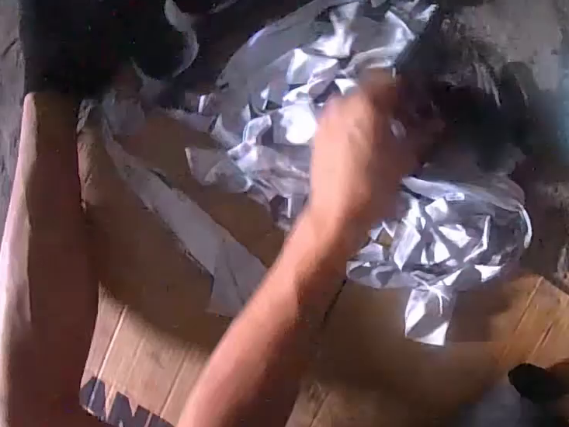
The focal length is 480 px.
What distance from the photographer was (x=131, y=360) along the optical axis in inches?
21.93

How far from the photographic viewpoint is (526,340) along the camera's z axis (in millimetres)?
517

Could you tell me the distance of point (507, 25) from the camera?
55.4 cm

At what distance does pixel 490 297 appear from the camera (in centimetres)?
51.8

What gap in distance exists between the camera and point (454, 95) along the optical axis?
0.55 metres

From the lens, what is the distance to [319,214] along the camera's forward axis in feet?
1.17

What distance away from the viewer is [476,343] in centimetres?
51.8

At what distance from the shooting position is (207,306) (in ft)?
1.79

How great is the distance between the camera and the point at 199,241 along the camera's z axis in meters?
0.55
